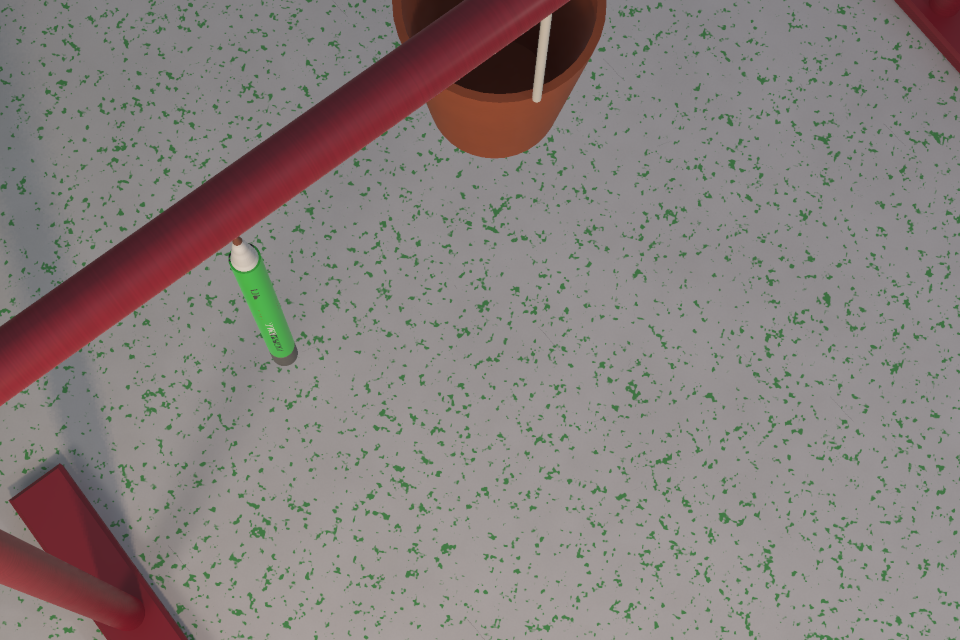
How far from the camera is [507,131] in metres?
0.588

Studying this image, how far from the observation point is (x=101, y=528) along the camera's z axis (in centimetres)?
81.7

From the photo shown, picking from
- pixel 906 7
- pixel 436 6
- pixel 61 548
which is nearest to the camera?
pixel 436 6

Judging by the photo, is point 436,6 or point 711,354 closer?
point 436,6

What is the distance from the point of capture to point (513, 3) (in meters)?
0.454

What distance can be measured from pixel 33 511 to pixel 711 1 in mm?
436

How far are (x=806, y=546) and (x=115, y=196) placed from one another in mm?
390

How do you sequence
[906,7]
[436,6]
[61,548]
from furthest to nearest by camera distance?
[906,7], [61,548], [436,6]

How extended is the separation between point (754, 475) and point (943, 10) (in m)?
0.263

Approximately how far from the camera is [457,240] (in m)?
0.868

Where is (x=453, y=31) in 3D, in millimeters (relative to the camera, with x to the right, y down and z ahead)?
(-7, -77, 451)

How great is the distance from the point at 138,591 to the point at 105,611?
0.082 metres

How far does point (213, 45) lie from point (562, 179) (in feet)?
0.646

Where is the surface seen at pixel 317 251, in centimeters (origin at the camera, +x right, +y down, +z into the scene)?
(-8.3, -3.5, 86.5)

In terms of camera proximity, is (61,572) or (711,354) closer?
(61,572)

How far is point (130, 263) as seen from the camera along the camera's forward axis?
17.07 inches

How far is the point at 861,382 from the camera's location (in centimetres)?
85.2

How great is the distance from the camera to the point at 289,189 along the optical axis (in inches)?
17.48

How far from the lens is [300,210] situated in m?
0.871

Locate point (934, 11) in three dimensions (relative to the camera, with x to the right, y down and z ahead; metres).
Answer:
(0.238, -0.161, 0.888)

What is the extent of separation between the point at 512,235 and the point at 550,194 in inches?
1.17

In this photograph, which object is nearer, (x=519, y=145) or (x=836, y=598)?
(x=519, y=145)

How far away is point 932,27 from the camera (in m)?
0.889
